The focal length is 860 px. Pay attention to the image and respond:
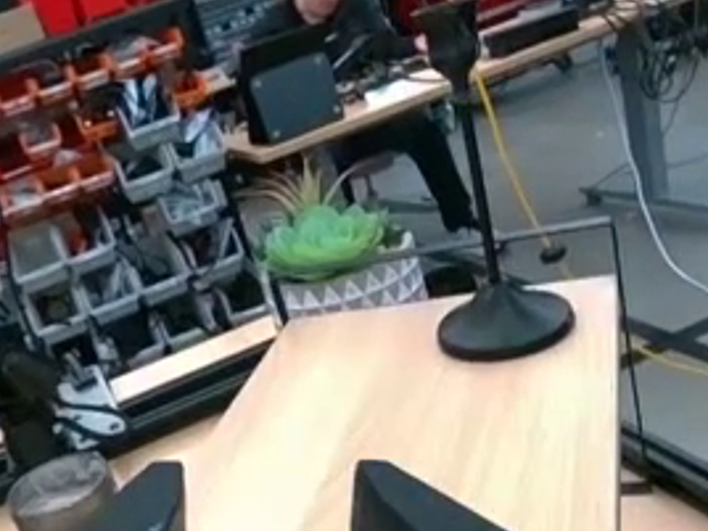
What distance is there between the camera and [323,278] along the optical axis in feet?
2.221

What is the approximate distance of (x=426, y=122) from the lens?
3006 mm

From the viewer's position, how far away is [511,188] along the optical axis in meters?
3.905

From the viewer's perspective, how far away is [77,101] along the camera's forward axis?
7.676 feet

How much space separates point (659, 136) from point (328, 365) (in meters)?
3.059

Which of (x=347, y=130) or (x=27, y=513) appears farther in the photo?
(x=347, y=130)

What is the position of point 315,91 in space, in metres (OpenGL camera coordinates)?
(-0.122, 0.496, -2.524)

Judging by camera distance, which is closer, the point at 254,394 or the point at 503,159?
the point at 254,394

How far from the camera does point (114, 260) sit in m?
2.439

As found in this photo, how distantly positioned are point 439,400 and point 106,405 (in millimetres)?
486

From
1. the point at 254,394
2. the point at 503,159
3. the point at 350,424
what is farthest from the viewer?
the point at 503,159

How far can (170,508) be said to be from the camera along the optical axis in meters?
0.085

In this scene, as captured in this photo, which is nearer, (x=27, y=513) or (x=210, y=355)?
(x=27, y=513)

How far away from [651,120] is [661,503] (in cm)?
290.4

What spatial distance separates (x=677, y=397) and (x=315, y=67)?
50.64 inches

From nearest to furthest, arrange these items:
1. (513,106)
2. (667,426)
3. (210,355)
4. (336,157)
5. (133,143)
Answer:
(210,355) < (667,426) < (133,143) < (336,157) < (513,106)

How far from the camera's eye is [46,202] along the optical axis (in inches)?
91.27

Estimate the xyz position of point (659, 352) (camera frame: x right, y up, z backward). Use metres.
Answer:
(0.801, -0.243, -2.483)

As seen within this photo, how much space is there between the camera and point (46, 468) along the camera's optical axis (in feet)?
1.920

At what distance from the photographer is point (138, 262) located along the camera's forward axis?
249.0 centimetres

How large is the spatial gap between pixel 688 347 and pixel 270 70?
4.435 feet

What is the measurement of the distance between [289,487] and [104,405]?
0.486 metres

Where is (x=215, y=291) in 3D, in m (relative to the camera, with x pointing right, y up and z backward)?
(-0.428, -0.080, -2.589)
